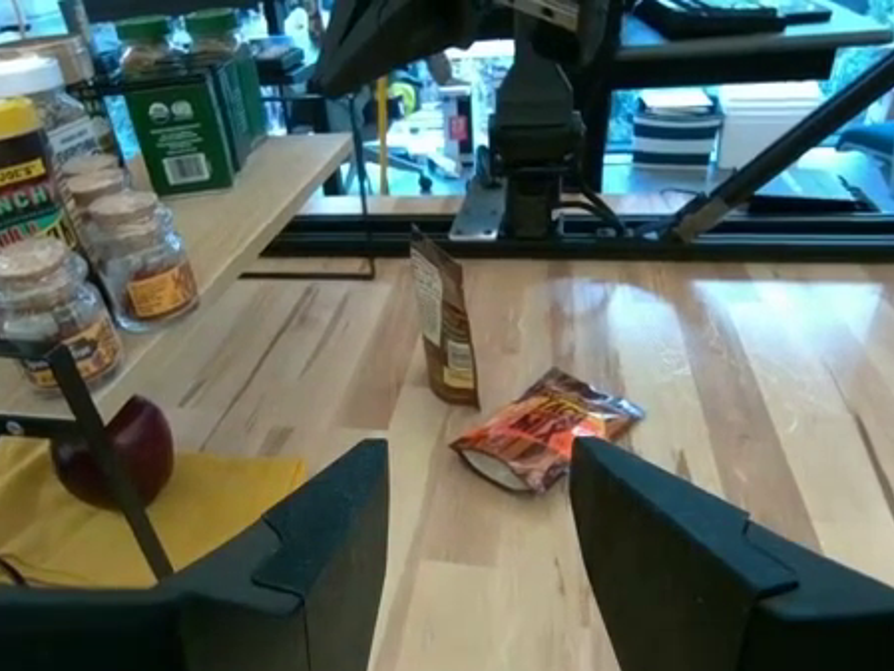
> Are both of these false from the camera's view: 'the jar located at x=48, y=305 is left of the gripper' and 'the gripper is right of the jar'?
no
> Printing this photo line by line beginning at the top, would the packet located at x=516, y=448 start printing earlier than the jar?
no
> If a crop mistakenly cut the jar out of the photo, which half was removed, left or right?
left
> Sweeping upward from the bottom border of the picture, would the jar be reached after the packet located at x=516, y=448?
yes
